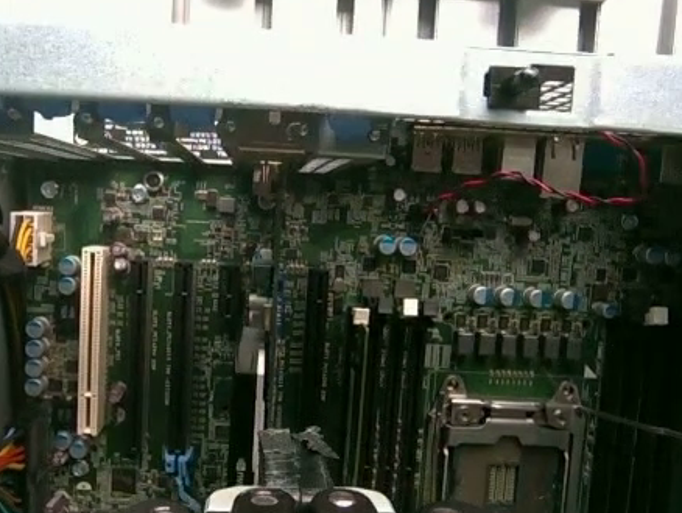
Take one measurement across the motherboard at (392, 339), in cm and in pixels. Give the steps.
Physical size ~ 27.0 cm
Endpoints: (27, 331), (601, 344)
Size in the image = sqrt((601 - 27)**2 + (344 - 331)**2) = 574 px
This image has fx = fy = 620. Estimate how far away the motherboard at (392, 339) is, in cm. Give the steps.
Distance from the camera = focal length * physical size / size in the image = 620 * 27.0 / 574 = 29.2 cm
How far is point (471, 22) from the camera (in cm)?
29.6
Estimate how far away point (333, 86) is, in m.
0.132
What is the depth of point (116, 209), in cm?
28.2
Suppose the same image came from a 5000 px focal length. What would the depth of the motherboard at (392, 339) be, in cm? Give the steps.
Distance from the camera = focal length * physical size / size in the image = 5000 * 27.0 / 574 = 235.2 cm
